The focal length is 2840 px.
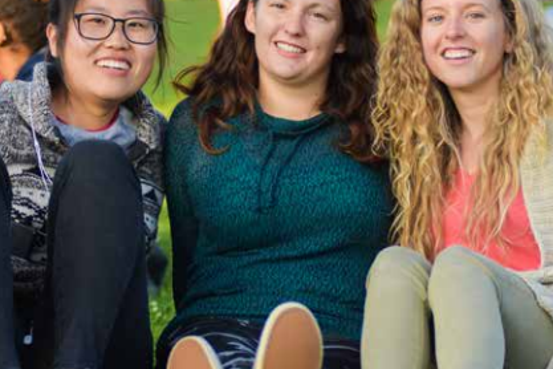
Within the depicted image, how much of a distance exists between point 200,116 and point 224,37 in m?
0.36

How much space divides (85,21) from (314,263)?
0.95 meters

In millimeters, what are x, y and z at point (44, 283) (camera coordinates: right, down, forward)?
(-631, 268, 7705)

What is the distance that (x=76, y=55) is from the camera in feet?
26.5

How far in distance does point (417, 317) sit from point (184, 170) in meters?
1.26

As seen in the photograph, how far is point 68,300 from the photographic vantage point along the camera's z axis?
739 centimetres

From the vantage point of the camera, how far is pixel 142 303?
25.3ft

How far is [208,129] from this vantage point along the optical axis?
8.26 meters

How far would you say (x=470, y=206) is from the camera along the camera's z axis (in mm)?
7869

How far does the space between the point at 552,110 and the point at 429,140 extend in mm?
407

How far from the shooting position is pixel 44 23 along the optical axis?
11.9 m

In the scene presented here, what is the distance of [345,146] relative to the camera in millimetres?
8160

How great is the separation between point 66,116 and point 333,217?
82 cm

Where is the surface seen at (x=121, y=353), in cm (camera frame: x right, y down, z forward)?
(-42, 46, 768)

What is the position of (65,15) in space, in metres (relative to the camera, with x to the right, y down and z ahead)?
(-0.61, -0.49, 8.21)

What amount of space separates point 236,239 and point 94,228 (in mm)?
801

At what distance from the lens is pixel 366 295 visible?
7.65 metres

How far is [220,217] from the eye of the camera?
8138mm
